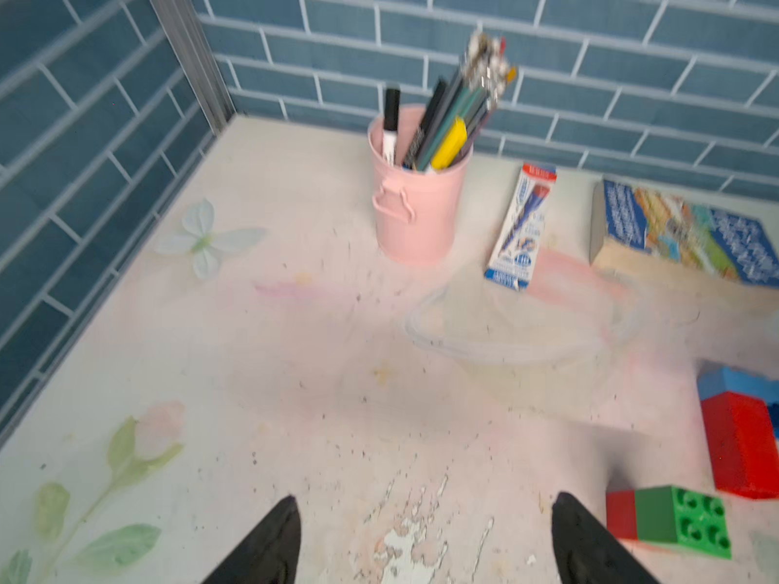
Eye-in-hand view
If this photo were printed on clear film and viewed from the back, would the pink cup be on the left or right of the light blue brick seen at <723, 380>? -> right
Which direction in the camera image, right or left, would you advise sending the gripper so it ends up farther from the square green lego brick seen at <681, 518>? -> left
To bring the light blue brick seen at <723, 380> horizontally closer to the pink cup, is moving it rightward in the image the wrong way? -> yes
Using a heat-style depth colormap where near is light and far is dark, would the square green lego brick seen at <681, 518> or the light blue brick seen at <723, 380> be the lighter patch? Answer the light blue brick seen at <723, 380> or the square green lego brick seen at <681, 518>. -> the square green lego brick
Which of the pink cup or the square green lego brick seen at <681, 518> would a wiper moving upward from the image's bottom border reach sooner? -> the square green lego brick
